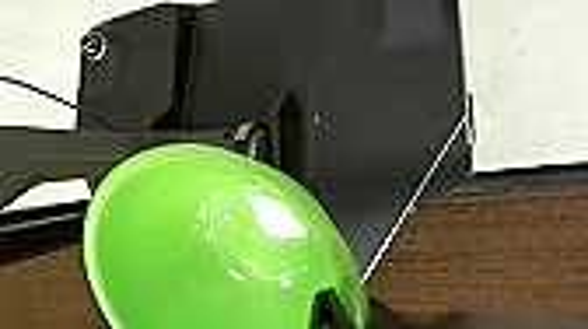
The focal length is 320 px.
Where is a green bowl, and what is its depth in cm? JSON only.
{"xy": [218, 246], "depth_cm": 17.1}
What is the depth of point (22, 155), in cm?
20.4
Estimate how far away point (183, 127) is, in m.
0.525
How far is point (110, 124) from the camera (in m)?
0.546
